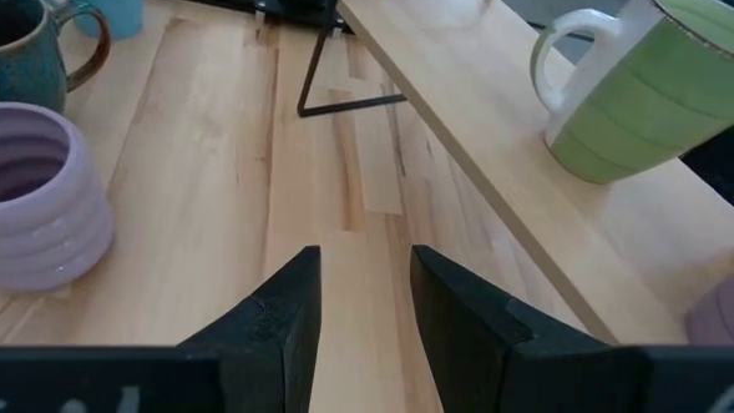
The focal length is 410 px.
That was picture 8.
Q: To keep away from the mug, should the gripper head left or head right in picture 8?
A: left
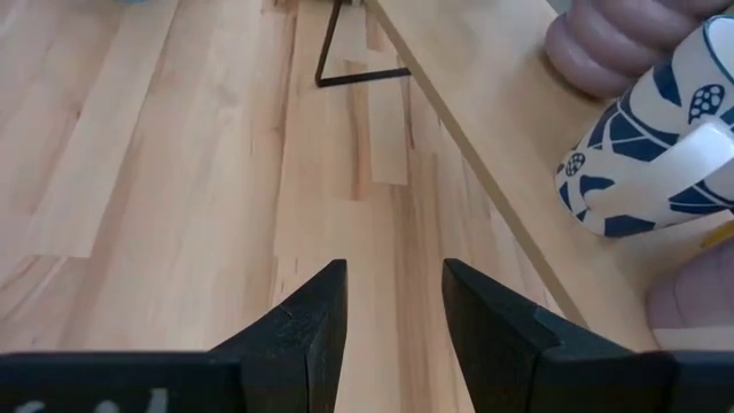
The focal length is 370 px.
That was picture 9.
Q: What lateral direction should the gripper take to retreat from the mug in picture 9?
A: left
